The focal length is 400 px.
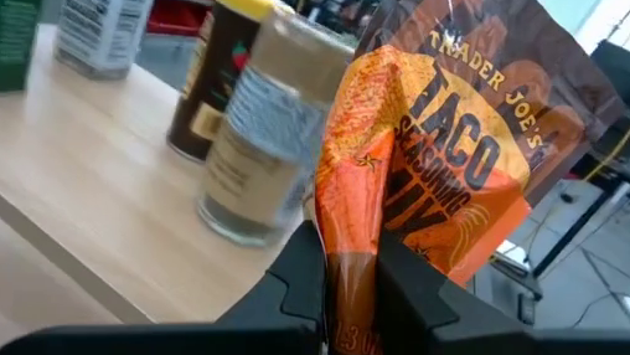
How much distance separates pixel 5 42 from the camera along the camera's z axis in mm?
211

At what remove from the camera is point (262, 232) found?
0.21m

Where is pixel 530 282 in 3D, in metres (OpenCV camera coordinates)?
(1.333, 0.650, 2.507)

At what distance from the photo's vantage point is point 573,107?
11.9 cm

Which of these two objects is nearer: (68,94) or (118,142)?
(118,142)

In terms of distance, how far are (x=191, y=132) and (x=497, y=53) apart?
0.638 ft

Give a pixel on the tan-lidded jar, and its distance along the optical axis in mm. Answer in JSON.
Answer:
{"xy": [262, 133], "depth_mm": 185}

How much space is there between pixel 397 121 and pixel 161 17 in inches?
128.21

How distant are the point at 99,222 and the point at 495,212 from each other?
159 millimetres

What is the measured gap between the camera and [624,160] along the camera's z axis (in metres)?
2.09

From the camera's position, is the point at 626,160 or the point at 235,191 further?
the point at 626,160

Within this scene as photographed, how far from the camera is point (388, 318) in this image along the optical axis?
76mm

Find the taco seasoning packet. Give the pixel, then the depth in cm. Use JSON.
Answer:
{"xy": [442, 159], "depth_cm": 10.2}

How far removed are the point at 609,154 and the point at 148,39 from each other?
300.0cm

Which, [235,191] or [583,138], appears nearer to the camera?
[583,138]

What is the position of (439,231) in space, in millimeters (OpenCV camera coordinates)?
(32, 14, 104)

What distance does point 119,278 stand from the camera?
154mm

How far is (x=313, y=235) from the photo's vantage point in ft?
0.32

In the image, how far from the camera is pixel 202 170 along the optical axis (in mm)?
258
